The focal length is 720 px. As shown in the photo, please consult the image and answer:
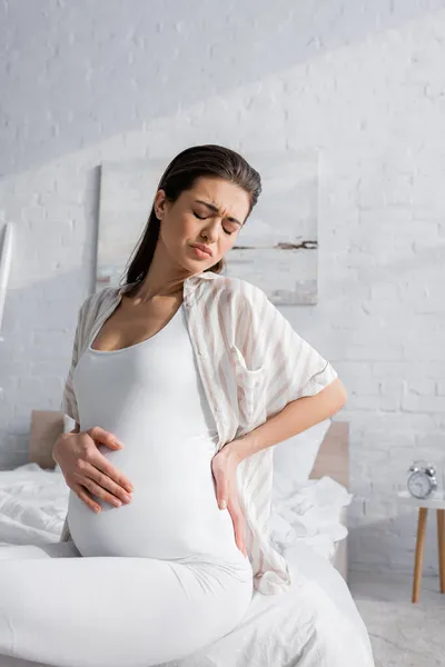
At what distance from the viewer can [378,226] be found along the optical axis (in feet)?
12.6

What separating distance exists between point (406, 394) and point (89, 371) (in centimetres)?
280

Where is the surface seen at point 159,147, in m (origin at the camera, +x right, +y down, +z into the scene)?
(-0.36, -1.07, 4.13)

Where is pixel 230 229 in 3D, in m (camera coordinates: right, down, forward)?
(0.01, -0.18, 1.26)

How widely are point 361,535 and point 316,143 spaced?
211 centimetres

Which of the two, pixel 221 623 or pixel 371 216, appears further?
pixel 371 216

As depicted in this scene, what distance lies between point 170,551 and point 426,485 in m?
2.47

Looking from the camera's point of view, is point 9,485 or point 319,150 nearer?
point 9,485

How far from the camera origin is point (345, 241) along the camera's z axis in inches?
153

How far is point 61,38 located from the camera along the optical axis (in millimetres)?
4273

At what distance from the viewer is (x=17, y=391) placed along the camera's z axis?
163 inches

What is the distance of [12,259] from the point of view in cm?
422

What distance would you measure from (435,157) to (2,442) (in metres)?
2.88

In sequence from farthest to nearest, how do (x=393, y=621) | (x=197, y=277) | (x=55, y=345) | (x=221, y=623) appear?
(x=55, y=345) → (x=393, y=621) → (x=197, y=277) → (x=221, y=623)

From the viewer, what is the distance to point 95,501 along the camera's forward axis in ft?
3.62

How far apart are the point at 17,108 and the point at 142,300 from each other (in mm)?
3386

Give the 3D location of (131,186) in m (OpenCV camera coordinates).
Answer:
(-0.52, -0.85, 4.12)

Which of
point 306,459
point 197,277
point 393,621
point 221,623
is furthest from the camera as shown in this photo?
point 306,459

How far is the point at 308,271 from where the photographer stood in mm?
3879

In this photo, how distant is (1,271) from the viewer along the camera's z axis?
163 inches

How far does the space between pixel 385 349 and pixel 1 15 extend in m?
3.03

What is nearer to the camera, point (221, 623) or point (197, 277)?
point (221, 623)

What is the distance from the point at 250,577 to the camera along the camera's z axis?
113cm
